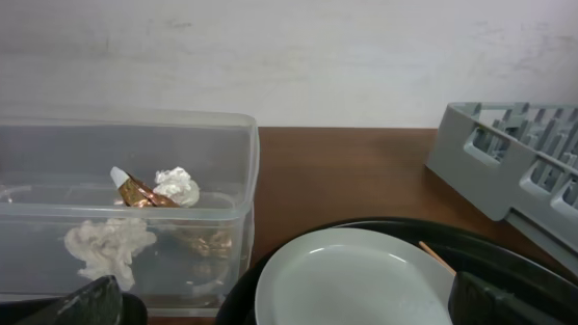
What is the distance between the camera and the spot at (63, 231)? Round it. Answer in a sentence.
I'd estimate 23cm.
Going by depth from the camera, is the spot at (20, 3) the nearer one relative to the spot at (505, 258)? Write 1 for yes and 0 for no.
0
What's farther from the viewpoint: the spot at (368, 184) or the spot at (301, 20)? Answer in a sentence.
The more distant is the spot at (301, 20).
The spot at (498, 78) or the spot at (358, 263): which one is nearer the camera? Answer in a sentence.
It's the spot at (358, 263).
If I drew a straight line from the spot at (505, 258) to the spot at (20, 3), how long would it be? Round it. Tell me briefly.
Estimated: 70cm.
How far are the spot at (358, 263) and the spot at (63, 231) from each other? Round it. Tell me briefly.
Estimated: 25cm.
